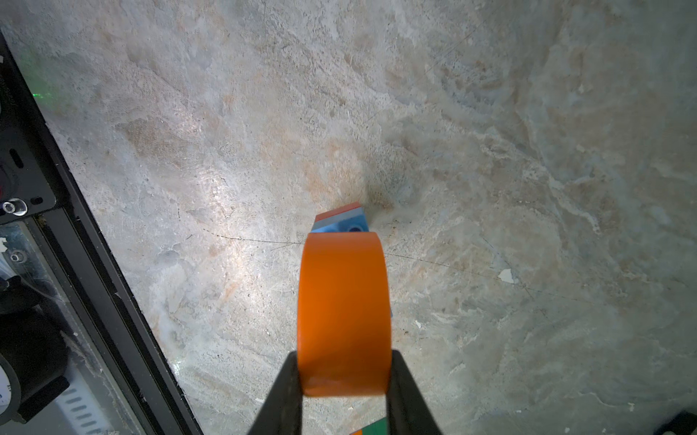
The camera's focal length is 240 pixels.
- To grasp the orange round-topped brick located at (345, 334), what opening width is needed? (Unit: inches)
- Approximately 1.2 inches
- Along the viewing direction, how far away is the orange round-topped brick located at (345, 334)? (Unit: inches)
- Approximately 3.1 inches
